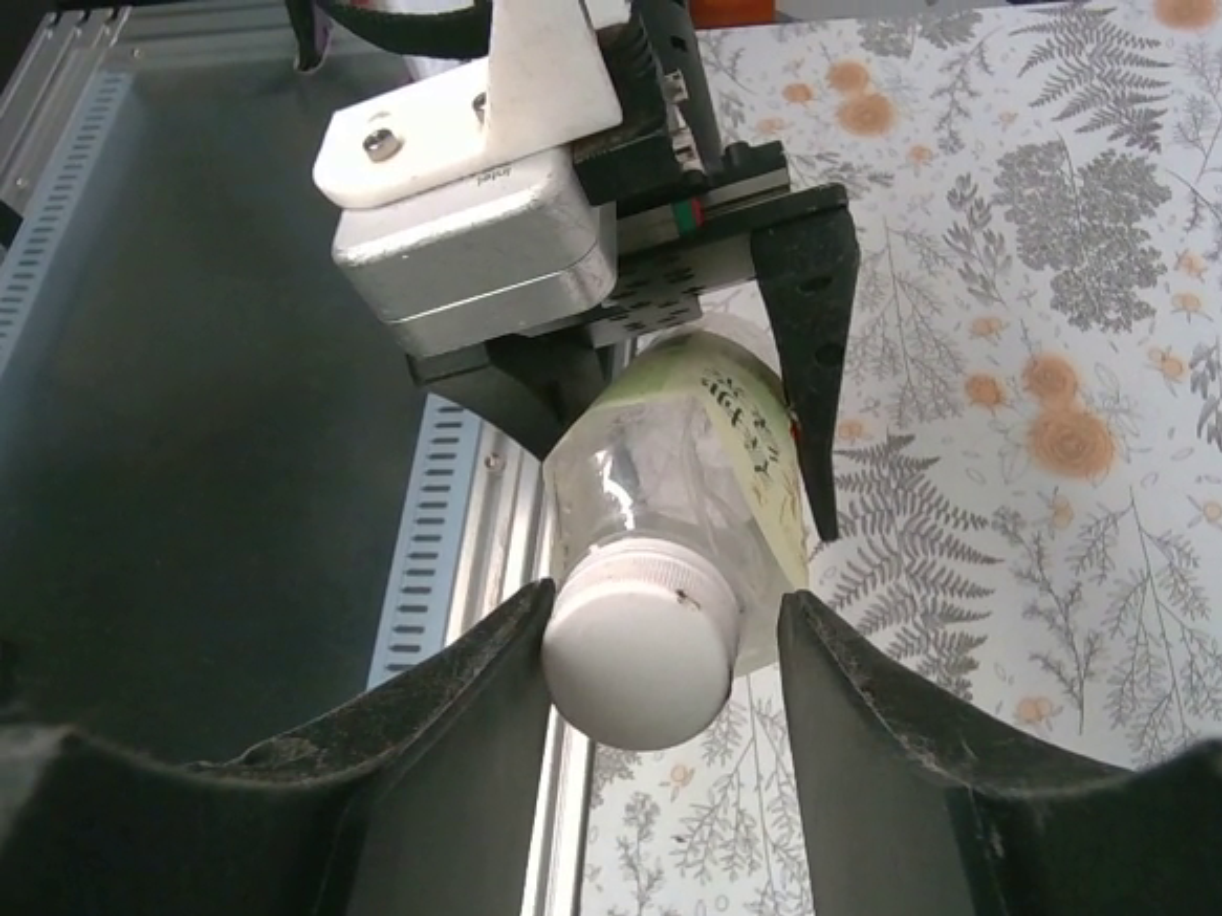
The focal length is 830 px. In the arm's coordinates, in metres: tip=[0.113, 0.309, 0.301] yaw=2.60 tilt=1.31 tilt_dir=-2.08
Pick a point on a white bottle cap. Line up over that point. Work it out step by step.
White bottle cap: pixel (640, 661)
Spot straight below the gripper: (665, 605)
Offset right in the picture ≈ 0.000 m
Offset up in the picture ≈ -0.016 m
Picture right, in the arm's axes = (cos(yaw), sin(yaw)) = (cos(2.60), sin(2.60)) = (-0.857, 0.516)
Picture up, in the arm's axes = (-sin(yaw), cos(yaw)) = (-0.516, -0.857)
Move = offset right × picture right + offset up × picture up = 0.000 × (-0.857, 0.516) + (-0.016) × (-0.516, -0.857) = (0.008, 0.014) m
Goal = tip + move = (0.113, 0.309) + (0.008, 0.014) = (0.121, 0.323) m
Length of the move = √(0.008² + 0.014²) = 0.016 m
Lined up before the move (within 0.02 m)? 0.016 < 0.02, so yes
